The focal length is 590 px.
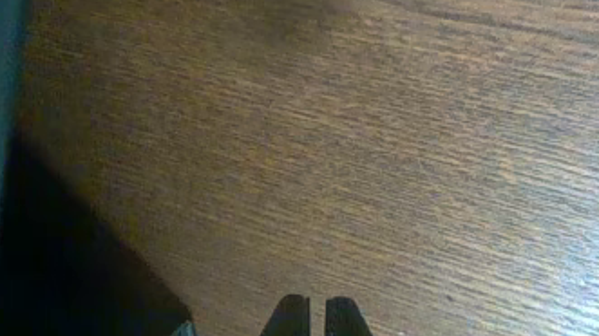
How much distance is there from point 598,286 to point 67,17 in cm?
14.6

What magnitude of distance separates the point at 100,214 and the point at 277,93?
8.1 cm

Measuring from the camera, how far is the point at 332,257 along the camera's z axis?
15.5 centimetres

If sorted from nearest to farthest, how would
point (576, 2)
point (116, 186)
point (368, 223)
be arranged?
point (576, 2)
point (368, 223)
point (116, 186)

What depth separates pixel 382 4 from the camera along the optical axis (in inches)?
4.69

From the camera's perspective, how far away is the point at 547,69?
11.1cm

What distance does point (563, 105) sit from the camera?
0.371 feet

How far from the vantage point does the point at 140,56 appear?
153 mm

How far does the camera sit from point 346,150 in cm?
13.9

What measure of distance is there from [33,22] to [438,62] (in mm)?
114

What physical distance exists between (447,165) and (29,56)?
0.403ft

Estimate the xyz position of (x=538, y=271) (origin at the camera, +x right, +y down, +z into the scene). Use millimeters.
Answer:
(53, 23, 132)

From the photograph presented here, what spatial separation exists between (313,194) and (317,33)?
42 millimetres

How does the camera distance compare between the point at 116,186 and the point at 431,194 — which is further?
the point at 116,186

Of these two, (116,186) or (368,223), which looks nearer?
(368,223)

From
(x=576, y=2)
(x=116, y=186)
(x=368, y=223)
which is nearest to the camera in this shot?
(x=576, y=2)

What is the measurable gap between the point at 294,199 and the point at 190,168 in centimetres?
3.1

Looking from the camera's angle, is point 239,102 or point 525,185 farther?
point 239,102

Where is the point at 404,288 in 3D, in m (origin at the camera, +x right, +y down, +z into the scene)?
(0.027, 0.030, 0.150)

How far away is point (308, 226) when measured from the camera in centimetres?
15.4

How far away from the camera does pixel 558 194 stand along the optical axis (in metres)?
0.12

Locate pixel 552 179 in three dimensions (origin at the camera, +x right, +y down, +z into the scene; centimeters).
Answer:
(5.3, 0.2, 12.1)

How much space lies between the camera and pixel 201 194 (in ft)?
0.54
